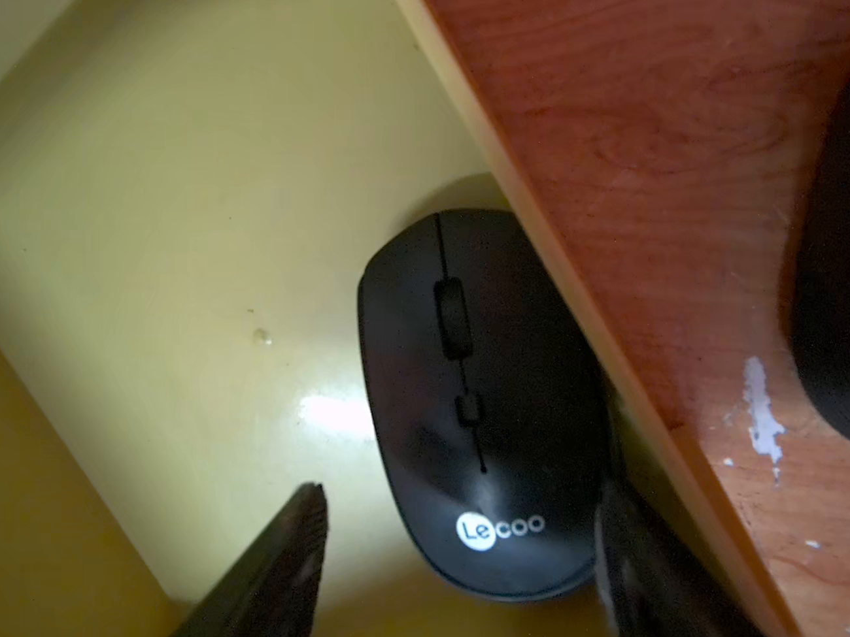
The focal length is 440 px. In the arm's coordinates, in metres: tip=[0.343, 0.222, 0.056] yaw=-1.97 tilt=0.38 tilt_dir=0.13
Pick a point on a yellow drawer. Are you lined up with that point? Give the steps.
Yellow drawer: pixel (158, 179)
Spot straight below the gripper: (474, 497)
Offset right in the image ~ -0.107 m
Offset up in the image ~ 0.067 m
Image right, in the arm's axes = (cos(yaw), sin(yaw)) = (cos(-1.97), sin(-1.97)) = (-0.389, -0.921)
Image up, in the arm's axes = (-sin(yaw), cos(yaw)) = (0.921, -0.389)
Move = offset right * image right + offset up * image up = -0.107 * (-0.389, -0.921) + 0.067 * (0.921, -0.389) = (0.103, 0.072) m
Goal = tip + move = (0.343, 0.222) + (0.103, 0.072) = (0.446, 0.294) m
Length of the move = sqrt(0.103**2 + 0.072**2) = 0.126 m
Lined up (within 0.02 m)? 0.126 >= 0.02, so no
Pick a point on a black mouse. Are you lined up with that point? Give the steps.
Black mouse: pixel (476, 404)
Spot straight below the gripper: (474, 497)
Offset right in the image ~ -0.001 m
Offset up in the image ~ 0.019 m
Image right, in the arm's axes = (cos(yaw), sin(yaw)) = (cos(-1.97), sin(-1.97)) = (-0.389, -0.921)
Image up, in the arm's axes = (-sin(yaw), cos(yaw)) = (0.921, -0.389)
Move = offset right * image right + offset up * image up = -0.001 * (-0.389, -0.921) + 0.019 * (0.921, -0.389) = (0.018, -0.006) m
Goal = tip + move = (0.343, 0.222) + (0.018, -0.006) = (0.361, 0.216) m
Length of the move = sqrt(0.018**2 + (-0.006)**2) = 0.019 m
Lined up (within 0.02 m)? 0.019 < 0.02, so yes
